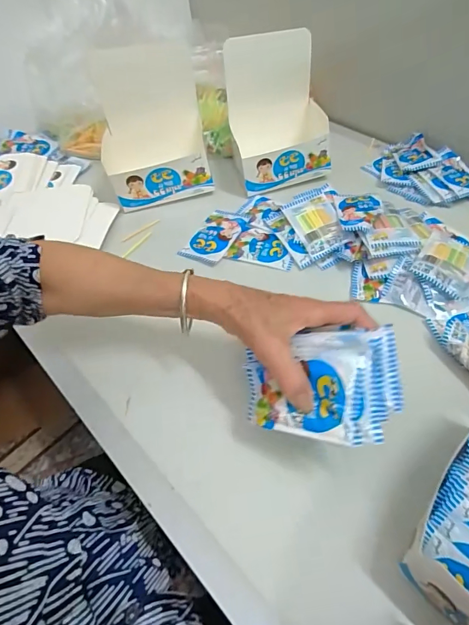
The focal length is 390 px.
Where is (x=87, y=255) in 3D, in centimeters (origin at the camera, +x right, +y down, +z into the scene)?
(-13.1, -5.7, 36.4)

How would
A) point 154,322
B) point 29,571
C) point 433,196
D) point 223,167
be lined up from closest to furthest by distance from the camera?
point 29,571 → point 154,322 → point 433,196 → point 223,167

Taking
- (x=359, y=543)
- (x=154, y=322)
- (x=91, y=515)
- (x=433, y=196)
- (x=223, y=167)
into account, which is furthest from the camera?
(x=223, y=167)

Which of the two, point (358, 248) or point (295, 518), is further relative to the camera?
point (358, 248)

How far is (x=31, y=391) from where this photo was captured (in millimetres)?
978

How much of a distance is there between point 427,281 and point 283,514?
0.289m

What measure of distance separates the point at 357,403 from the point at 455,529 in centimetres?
10.7

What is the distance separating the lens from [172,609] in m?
0.392

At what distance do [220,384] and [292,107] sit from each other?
0.483 meters

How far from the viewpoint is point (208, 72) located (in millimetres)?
674

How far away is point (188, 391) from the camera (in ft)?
1.405

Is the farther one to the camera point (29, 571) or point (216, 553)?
point (216, 553)

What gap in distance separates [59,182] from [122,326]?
333 millimetres

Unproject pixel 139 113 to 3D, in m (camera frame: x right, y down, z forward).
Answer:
(-0.156, -0.339, 0.623)

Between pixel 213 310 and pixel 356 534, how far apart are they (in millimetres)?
214

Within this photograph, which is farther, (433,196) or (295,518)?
(433,196)

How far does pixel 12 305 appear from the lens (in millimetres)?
350

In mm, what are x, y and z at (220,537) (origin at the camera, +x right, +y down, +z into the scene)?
(-8, 179, 362)

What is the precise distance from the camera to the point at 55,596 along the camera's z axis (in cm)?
30.4

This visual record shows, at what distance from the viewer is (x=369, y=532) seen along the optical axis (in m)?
0.340

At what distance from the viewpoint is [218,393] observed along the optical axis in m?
0.420

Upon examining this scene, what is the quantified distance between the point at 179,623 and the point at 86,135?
2.326ft

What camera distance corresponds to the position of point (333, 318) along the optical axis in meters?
0.335
